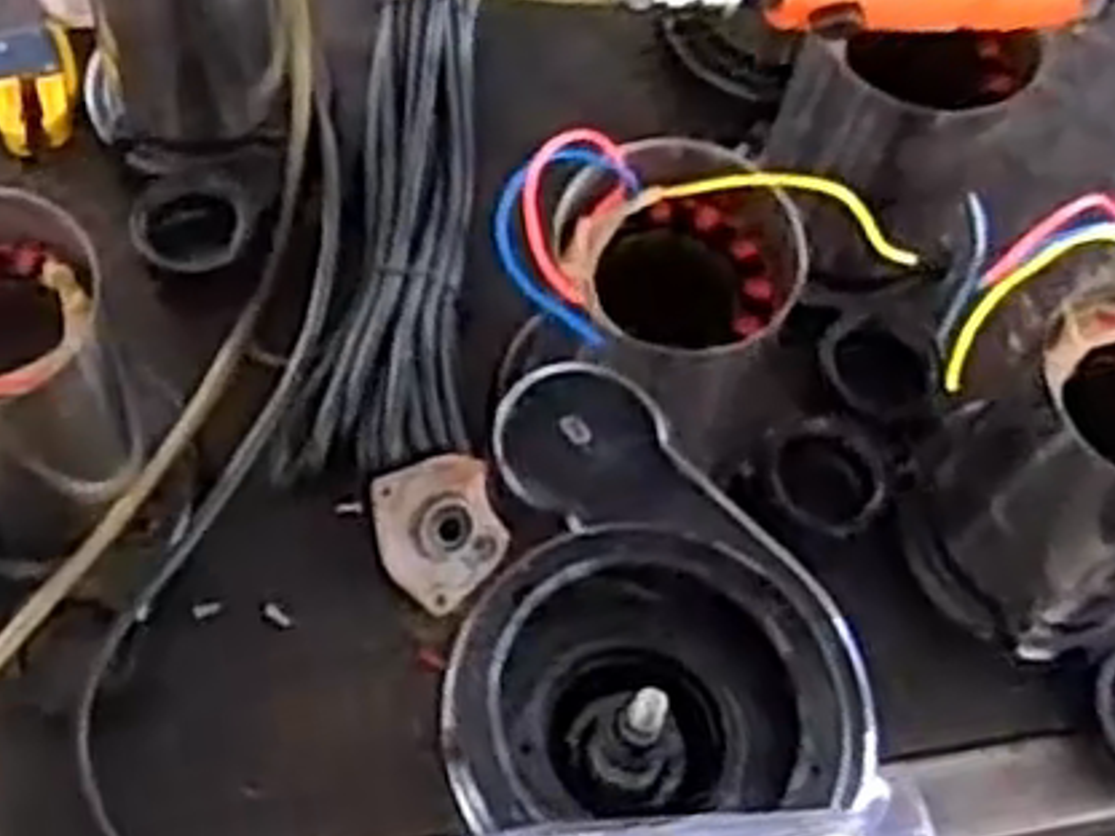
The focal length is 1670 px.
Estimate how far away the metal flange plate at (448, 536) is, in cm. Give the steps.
Edge pixels: (404, 466), (457, 615)
True span: about 6.7 cm
Span in pixels = sqrt((457 - 404)^2 + (615 - 466)^2) = 158 px
Depth = focal length * true span / span in pixels = 1670 * 6.7 / 158 = 70.8 cm
